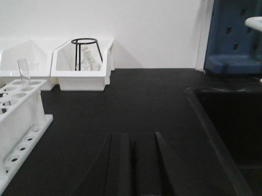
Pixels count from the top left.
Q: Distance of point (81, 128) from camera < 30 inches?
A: Yes
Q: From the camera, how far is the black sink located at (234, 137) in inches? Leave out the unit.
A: 27.0
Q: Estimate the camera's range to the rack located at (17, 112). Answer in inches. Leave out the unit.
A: 14.6
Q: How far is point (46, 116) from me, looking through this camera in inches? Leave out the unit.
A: 19.1
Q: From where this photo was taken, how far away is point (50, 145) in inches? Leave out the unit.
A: 16.1
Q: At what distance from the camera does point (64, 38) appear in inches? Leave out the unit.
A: 30.7
